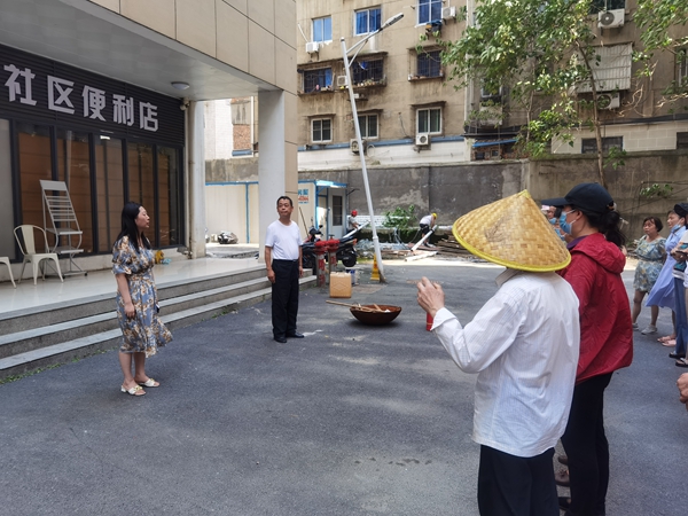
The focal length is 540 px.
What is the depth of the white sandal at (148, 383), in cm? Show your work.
Endpoints: (137, 384), (159, 382)
Actual size ≈ 19.4 cm
Size in the image = √((159 − 137)² + (384 − 382)²) = 22 px
Depth = focal length × actual size ÷ size in the image = 540 × 19.4 ÷ 22 = 476.2 cm
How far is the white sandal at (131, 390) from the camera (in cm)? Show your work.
Endpoints: (120, 390), (144, 390)
Actual size ≈ 21.1 cm
Size in the image = 144 − 120 = 24 px
Depth = focal length × actual size ÷ size in the image = 540 × 21.1 ÷ 24 = 474.8 cm
